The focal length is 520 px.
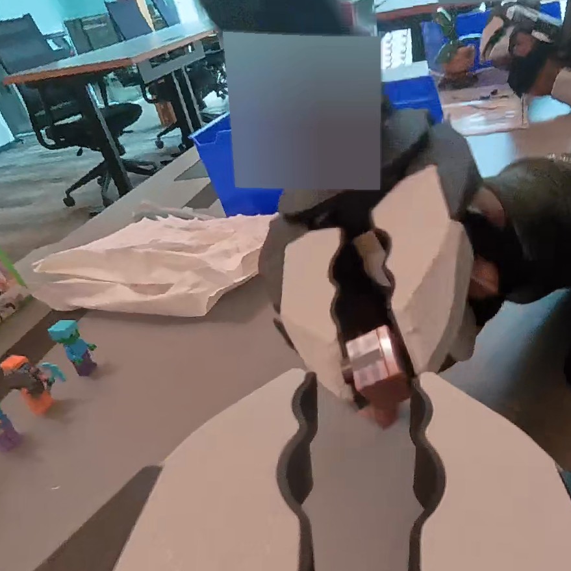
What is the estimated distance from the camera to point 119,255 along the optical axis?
0.555m

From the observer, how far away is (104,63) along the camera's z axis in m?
3.131

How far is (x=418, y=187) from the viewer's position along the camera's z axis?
0.201 m

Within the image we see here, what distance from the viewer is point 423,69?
4.822 feet

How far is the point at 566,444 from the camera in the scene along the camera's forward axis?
25.5 cm

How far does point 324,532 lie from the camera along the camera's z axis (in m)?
0.245

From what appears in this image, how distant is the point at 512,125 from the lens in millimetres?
859
